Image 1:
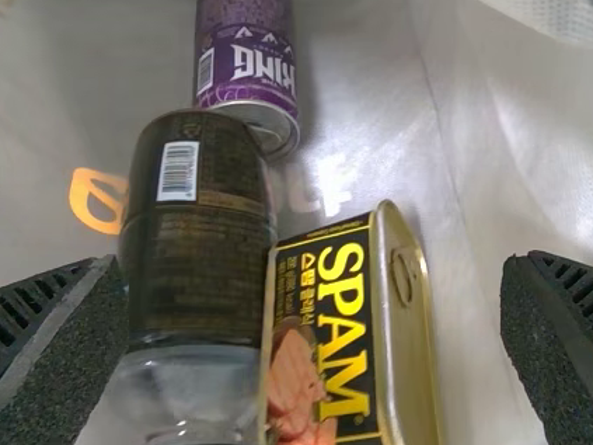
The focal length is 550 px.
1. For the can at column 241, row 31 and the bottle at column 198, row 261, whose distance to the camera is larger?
can
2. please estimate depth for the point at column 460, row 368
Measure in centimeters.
25.0
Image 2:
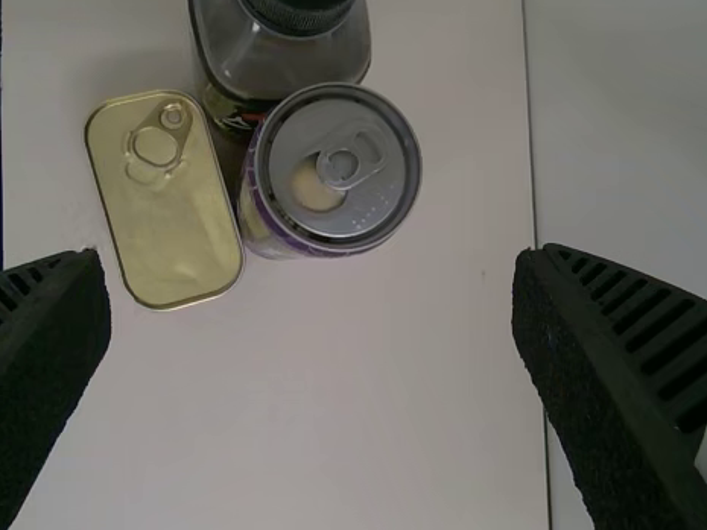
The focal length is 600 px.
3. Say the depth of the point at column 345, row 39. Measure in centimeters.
20.7
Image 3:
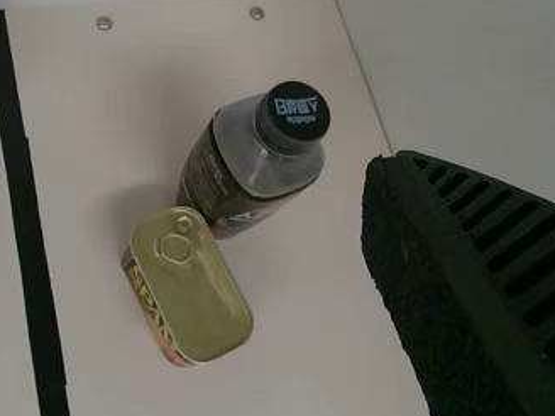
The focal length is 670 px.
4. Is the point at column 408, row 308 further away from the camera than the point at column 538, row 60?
no
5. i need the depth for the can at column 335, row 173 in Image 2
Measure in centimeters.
19.0
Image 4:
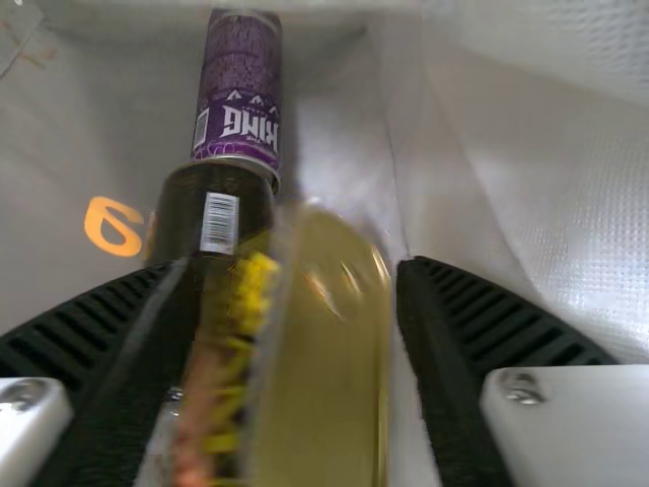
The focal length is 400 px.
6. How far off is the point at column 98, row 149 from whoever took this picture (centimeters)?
26.5
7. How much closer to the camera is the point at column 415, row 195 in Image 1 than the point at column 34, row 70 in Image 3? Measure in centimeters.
19.6
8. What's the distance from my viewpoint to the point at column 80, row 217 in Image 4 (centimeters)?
24.0
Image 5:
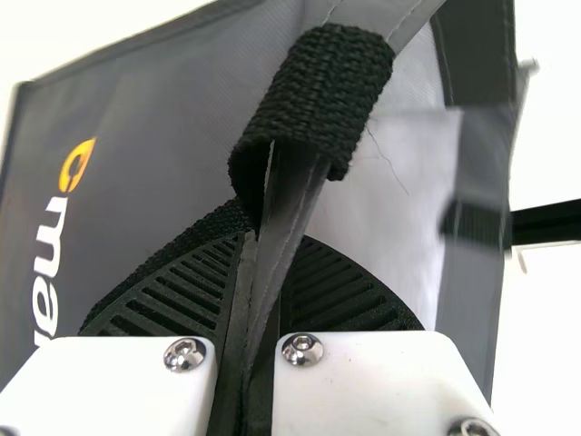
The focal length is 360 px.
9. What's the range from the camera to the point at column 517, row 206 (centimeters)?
33.7
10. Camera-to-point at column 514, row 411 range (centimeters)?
40.3
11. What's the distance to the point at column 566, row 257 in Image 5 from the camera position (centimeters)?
31.9
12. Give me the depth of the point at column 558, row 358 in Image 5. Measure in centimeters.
35.5
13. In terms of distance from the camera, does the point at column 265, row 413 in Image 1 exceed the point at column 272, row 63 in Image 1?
no
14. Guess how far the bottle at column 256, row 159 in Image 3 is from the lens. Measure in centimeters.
39.0
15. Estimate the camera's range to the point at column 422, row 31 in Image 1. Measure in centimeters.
35.8
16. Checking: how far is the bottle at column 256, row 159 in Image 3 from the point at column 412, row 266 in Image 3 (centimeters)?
29.5
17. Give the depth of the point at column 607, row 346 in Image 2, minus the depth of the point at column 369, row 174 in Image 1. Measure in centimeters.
-22.0
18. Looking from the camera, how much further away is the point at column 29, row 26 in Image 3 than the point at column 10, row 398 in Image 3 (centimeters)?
8.4
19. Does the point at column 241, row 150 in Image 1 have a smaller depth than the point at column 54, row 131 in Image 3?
yes
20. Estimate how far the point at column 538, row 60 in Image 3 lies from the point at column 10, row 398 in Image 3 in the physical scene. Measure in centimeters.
40.3
